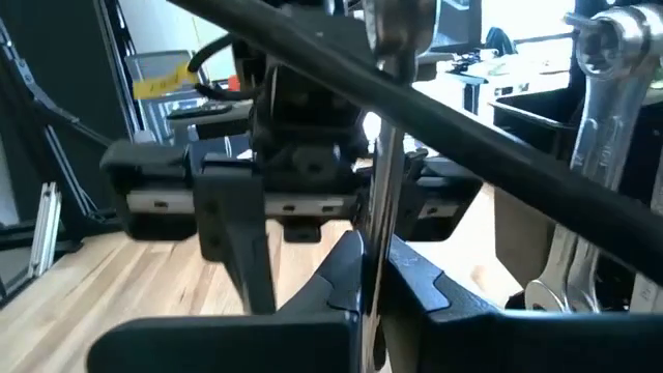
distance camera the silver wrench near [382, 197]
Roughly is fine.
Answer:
Around 8 centimetres
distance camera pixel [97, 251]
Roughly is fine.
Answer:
Around 55 centimetres
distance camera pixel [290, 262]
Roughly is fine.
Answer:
Around 45 centimetres
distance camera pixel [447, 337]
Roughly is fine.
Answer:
Around 5 centimetres
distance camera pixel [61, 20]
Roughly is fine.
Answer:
Around 206 centimetres
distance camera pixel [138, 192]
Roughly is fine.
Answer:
Around 15 centimetres
